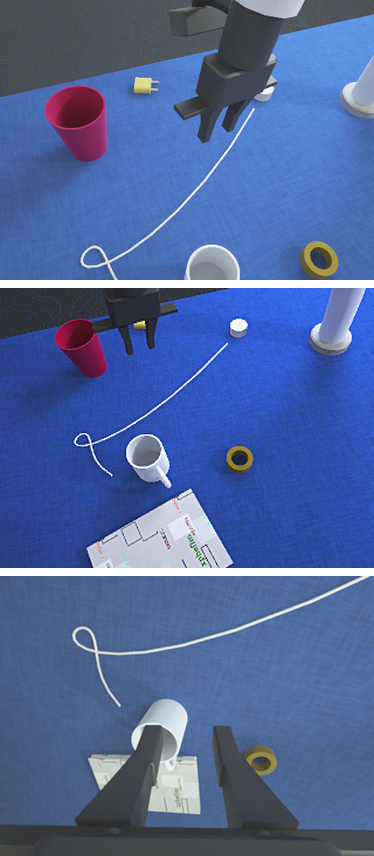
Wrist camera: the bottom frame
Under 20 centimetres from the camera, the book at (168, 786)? Nope.
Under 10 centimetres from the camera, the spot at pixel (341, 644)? Nope.
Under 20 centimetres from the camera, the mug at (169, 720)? Nope.
